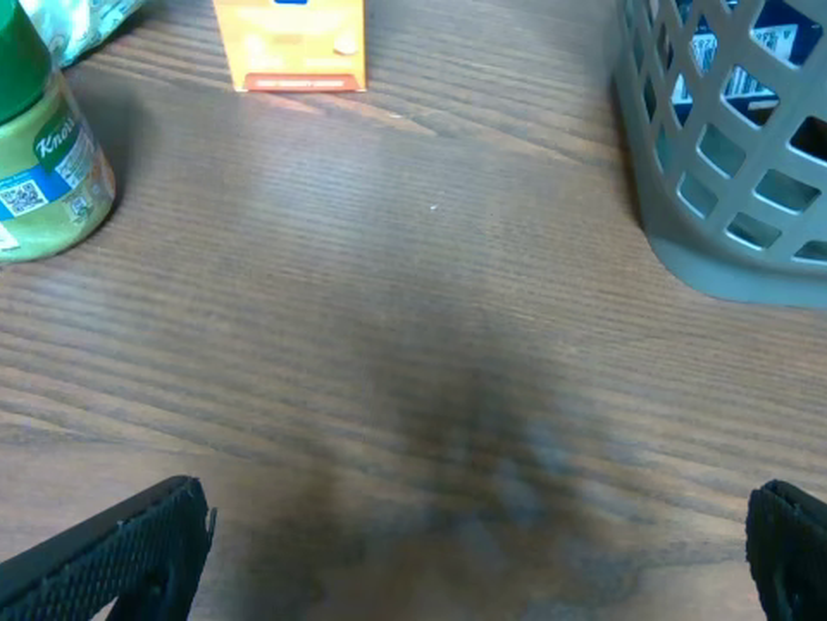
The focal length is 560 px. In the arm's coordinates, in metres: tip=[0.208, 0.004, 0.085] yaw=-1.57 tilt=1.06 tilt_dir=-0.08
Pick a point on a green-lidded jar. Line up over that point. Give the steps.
Green-lidded jar: pixel (18, 183)
Going straight down, the gripper lands at: (429, 592)
Gap right in the picture ≈ -0.152 m
Gap up in the picture ≈ 0.117 m
Picture right, in the arm's axes = (cos(yaw), sin(yaw)) = (cos(-1.57), sin(-1.57)) = (0.001, -1.000)
Picture up, in the arm's axes = (-sin(yaw), cos(yaw)) = (1.000, 0.001)
Move = gap right * picture right + gap up * picture up = -0.152 * (0.001, -1.000) + 0.117 * (1.000, 0.001) = (0.117, 0.152) m
New position = tip + move = (0.208, 0.004) + (0.117, 0.152) = (0.325, 0.156) m
Length of the move = sqrt(0.117^2 + 0.152^2) = 0.192 m
Lined up already (within 0.02 m)? 0.192 >= 0.02, so no
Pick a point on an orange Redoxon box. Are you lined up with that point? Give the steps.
Orange Redoxon box: pixel (293, 40)
Going straight down, the gripper lands at: (429, 592)
Gap right in the picture ≈ -0.082 m
Gap up in the picture ≈ 0.234 m
Picture right, in the arm's axes = (cos(yaw), sin(yaw)) = (cos(-1.57), sin(-1.57)) = (0.001, -1.000)
Picture up, in the arm's axes = (-sin(yaw), cos(yaw)) = (1.000, 0.001)
Move = gap right * picture right + gap up * picture up = -0.082 * (0.001, -1.000) + 0.234 * (1.000, 0.001) = (0.234, 0.082) m
New position = tip + move = (0.208, 0.004) + (0.234, 0.082) = (0.442, 0.086) m
Length of the move = sqrt(0.234^2 + 0.082^2) = 0.248 m
Lined up (within 0.02 m)? 0.248 >= 0.02, so no
